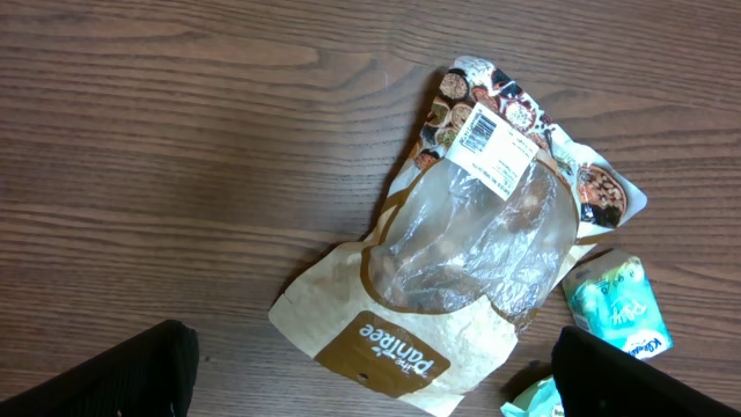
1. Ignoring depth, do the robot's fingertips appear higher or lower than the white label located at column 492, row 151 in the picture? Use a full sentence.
In the picture, the robot's fingertips appear lower than the white label located at column 492, row 151.
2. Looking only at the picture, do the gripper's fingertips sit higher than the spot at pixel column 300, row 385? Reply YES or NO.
YES.
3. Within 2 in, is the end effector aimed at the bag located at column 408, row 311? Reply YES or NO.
NO
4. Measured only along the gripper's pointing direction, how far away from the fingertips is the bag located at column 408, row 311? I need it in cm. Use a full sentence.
Measured along the approach axis, the fingertips are short of the bag located at column 408, row 311 by 10.2 cm.
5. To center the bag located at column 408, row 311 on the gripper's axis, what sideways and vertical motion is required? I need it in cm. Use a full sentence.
In the gripper frame, pointing the fingers straight at the bag located at column 408, row 311 calls for a shift of 2.2 cm to the right and 7.9 cm down.
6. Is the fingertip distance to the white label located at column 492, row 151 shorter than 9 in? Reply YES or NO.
YES
